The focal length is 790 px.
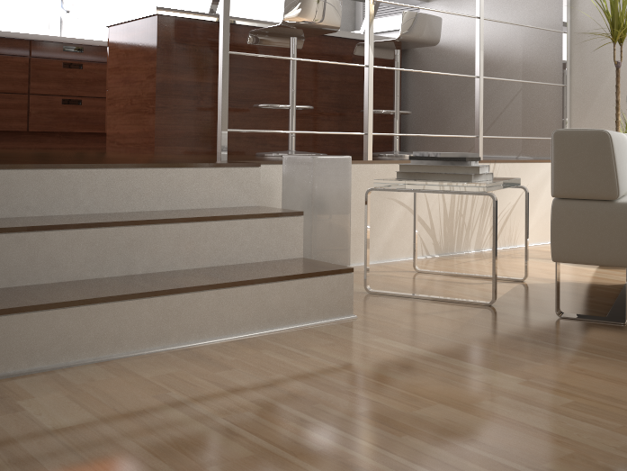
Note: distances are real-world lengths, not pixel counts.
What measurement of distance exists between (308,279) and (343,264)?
2.20ft

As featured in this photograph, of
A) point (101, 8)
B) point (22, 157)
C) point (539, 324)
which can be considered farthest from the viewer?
point (101, 8)

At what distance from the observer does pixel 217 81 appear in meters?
4.38

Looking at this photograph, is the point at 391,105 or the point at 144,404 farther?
the point at 391,105

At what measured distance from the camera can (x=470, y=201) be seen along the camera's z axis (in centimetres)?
388

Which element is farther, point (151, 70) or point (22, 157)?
point (151, 70)

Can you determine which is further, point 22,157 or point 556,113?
point 556,113

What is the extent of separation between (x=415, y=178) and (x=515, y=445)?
145 centimetres

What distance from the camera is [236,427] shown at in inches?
60.0

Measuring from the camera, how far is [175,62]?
4.21 meters

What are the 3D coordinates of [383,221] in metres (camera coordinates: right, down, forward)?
(0.31, -0.06, 3.53)

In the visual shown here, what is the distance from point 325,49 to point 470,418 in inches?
141

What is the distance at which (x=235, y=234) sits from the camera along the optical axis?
244 cm

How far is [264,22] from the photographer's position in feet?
14.8

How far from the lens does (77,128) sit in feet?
18.5

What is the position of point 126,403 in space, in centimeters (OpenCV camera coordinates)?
(-37, 33, 164)

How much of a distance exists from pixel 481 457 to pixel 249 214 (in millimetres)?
1247

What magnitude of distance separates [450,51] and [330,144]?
1.00 m

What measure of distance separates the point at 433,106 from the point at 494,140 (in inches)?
21.9

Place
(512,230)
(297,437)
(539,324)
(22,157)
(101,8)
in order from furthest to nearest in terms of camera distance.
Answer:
(101,8)
(512,230)
(22,157)
(539,324)
(297,437)

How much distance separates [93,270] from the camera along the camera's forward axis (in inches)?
85.4

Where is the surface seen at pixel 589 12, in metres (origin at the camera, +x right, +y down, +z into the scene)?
(1.53, -1.23, 4.22)

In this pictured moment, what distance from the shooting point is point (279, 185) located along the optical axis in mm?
3147
